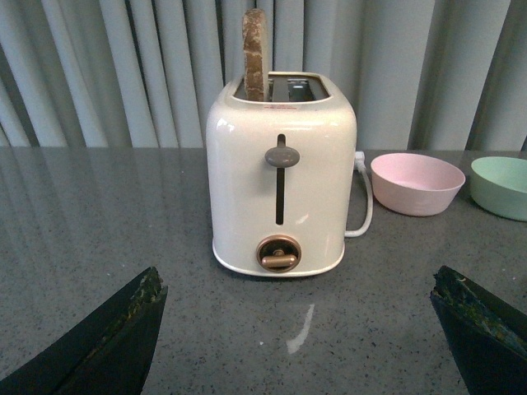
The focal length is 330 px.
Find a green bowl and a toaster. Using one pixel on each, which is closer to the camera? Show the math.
Green bowl: pixel (507, 189), depth ~ 38.8 cm
Toaster: pixel (281, 152), depth ~ 22.3 cm
Compare the depths: 22.3 < 38.8
Closer: toaster
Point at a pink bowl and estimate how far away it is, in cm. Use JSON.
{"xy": [412, 176], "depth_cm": 48.3}
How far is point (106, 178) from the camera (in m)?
0.517
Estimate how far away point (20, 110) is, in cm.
62.5
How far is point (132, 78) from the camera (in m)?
0.566
